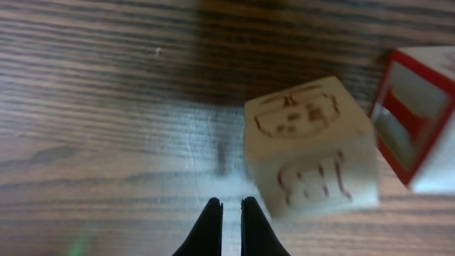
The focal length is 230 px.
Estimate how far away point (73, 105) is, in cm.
8.8
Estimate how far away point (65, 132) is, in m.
0.10
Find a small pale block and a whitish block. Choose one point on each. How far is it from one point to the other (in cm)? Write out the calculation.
Small pale block: pixel (413, 116), depth ≈ 5.8 cm
Whitish block: pixel (310, 139), depth ≈ 5.4 cm
Gap across the image ≈ 2.9 cm
Depth gap = 5.8 - 5.4 = 0.4 cm
Total distance = √(gap across the image² + depth gap²) = √(2.9² + 0.4²) = 2.9 cm
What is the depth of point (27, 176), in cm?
11.4
